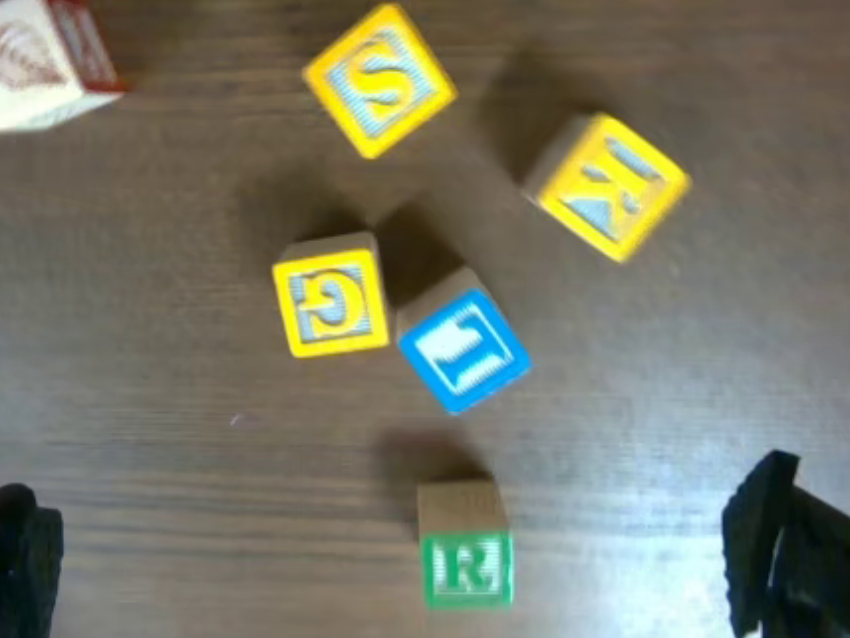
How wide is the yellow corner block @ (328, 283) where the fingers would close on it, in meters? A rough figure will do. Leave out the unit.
0.03

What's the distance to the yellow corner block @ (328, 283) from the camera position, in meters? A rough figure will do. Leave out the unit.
0.19

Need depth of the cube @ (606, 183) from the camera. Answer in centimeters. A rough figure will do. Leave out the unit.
18

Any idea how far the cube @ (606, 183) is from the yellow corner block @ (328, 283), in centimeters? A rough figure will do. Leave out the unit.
8

